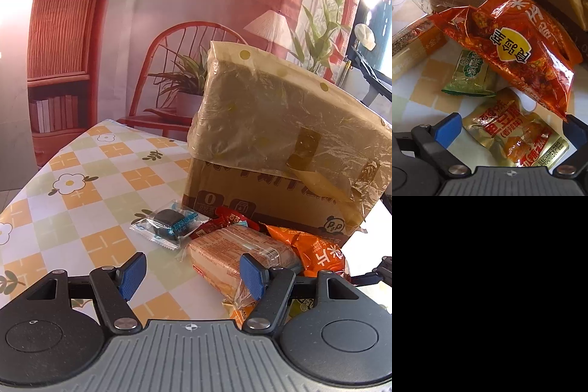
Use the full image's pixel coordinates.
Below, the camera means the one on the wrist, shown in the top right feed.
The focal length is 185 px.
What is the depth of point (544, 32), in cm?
15.3
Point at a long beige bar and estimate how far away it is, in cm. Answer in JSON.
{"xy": [400, 54], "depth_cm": 16.6}
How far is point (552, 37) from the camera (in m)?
0.157
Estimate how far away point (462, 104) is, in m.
0.170
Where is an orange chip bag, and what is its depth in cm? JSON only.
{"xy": [513, 47], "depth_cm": 13.9}
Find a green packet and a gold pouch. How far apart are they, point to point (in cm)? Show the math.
Green packet: at (470, 74), depth ≈ 17.2 cm
Gold pouch: at (523, 136), depth ≈ 15.2 cm
Gap across the image ≈ 7.2 cm
Depth gap = 17.2 − 15.2 = 2.0 cm
Distance = √(gap across the image² + depth gap²) = √(7.2² + 2.0²) = 7.5 cm
